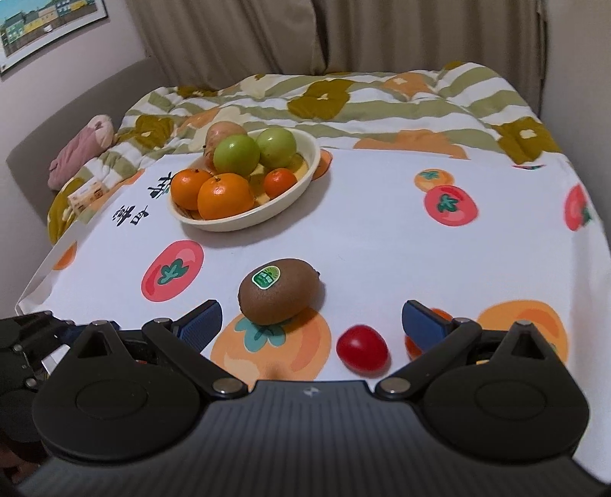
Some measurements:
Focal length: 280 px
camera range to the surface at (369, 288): 22.8cm
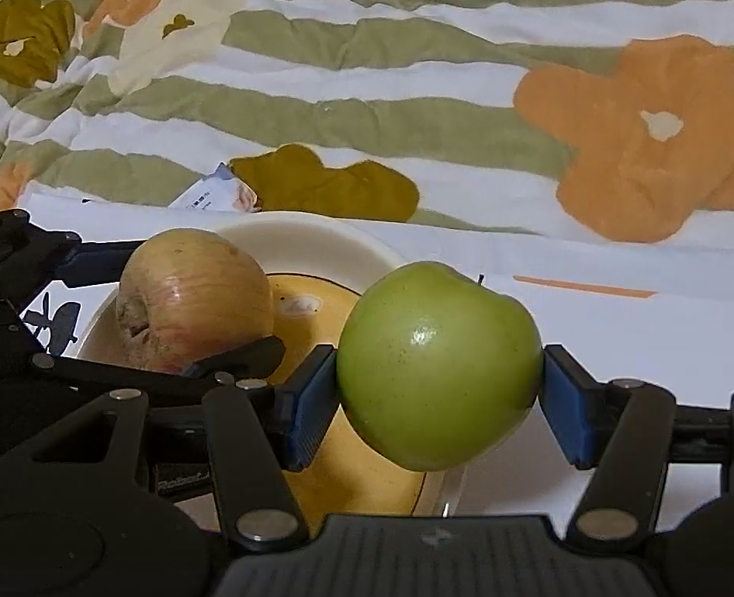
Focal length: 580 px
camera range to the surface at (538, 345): 13.0cm
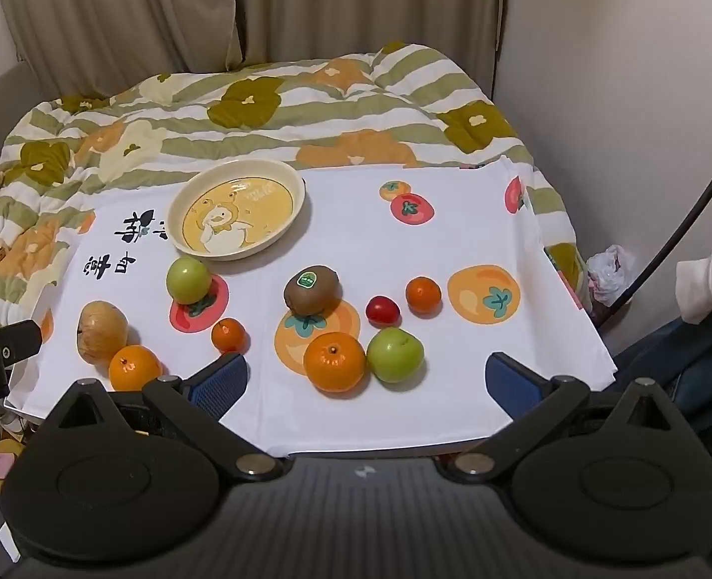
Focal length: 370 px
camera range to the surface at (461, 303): 41.6cm
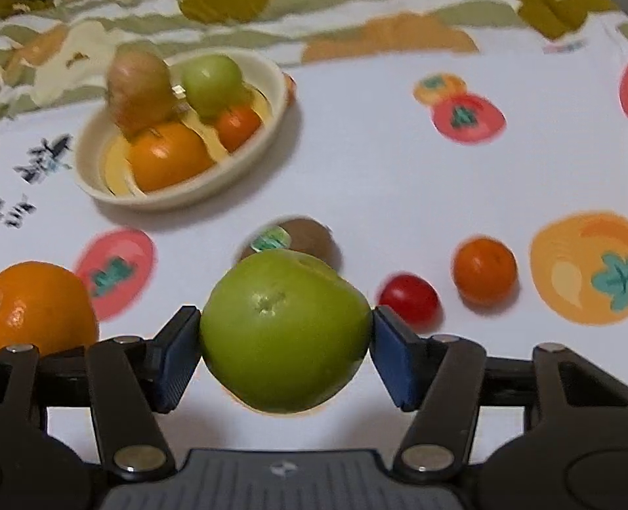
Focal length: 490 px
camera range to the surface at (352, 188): 35.5cm
